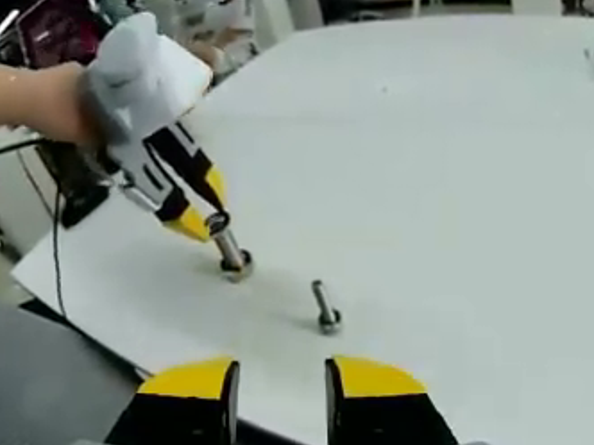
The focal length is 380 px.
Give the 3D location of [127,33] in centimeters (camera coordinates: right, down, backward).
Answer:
(-9.9, -11.2, -18.9)

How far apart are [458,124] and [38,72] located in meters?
0.523

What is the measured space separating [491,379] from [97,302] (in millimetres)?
430

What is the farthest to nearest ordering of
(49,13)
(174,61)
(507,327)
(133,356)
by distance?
(49,13)
(133,356)
(507,327)
(174,61)

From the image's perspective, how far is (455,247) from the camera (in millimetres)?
348

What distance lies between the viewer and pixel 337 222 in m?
0.423

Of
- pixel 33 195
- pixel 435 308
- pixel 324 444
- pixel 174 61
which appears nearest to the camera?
pixel 174 61

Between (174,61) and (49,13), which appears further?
(49,13)

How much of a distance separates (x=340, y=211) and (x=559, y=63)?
58.9 cm

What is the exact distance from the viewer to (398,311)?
31.4cm

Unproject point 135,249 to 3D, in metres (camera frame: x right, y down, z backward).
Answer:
(-0.220, 0.039, -0.486)

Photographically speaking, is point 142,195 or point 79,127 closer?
point 79,127

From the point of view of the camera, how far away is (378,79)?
2.324ft

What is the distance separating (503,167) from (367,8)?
449.8 cm

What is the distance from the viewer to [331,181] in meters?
0.487

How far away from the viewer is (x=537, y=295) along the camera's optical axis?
0.911 feet

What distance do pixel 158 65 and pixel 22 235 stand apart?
8.302 ft

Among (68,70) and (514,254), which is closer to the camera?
(68,70)

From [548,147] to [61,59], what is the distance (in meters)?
1.010

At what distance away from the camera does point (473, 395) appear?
0.236m

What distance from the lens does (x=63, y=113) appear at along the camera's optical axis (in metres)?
0.232

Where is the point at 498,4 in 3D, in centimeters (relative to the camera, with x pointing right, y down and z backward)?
(261.4, -266.0, -371.5)

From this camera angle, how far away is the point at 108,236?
0.532 meters
